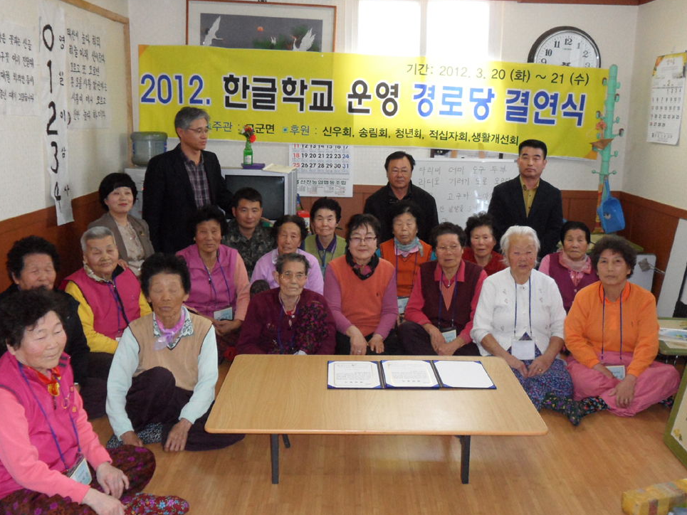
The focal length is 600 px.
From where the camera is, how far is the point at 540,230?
4.76 metres

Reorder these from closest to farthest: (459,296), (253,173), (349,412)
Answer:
(349,412) → (459,296) → (253,173)

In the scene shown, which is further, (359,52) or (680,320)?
(359,52)

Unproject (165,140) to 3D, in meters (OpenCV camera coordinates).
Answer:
(-1.65, -1.09, 5.61)

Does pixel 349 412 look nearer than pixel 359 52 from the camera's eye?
Yes

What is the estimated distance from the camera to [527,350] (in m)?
3.46

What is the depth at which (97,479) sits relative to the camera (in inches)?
96.5

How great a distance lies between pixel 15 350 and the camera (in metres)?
2.14

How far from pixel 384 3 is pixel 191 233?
10.1 ft

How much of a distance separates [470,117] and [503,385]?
12.0 feet

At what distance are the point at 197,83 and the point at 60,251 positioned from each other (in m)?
2.08

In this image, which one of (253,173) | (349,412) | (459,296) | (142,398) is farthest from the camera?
(253,173)

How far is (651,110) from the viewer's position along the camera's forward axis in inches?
211

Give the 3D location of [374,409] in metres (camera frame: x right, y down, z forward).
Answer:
(0.13, 0.61, 2.43)

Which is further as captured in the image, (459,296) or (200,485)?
(459,296)

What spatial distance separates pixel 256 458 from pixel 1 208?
7.20 ft

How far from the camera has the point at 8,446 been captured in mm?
2092

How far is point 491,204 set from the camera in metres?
4.87

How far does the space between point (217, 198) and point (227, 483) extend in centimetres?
250

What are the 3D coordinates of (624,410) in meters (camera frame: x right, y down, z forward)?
(1.56, 0.85, 3.33)

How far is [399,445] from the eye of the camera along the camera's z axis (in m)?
3.08

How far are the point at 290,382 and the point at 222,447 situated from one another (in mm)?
653

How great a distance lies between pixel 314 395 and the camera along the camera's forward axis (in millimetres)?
2546
